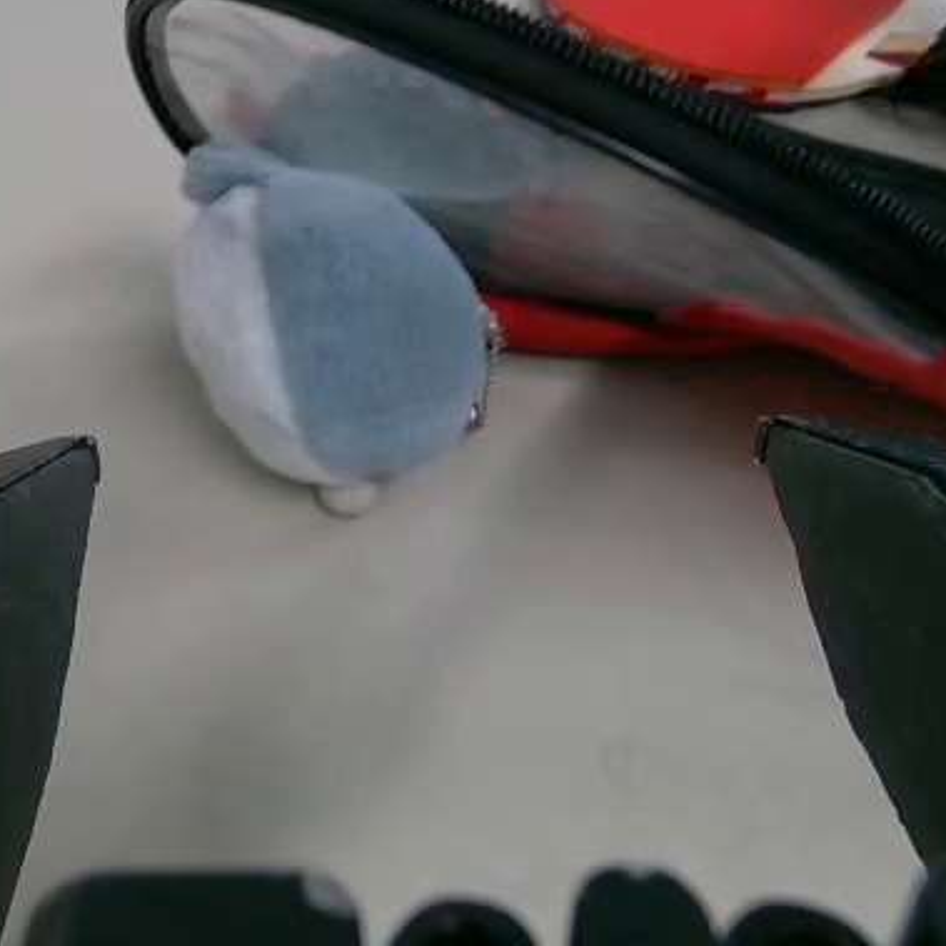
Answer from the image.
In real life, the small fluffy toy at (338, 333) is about 86 millimetres long.
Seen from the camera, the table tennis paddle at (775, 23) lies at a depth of 419 millimetres.
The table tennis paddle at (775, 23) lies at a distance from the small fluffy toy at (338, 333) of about 321 millimetres.
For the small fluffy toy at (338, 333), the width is 57 millimetres.
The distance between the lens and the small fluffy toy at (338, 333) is 200 millimetres.
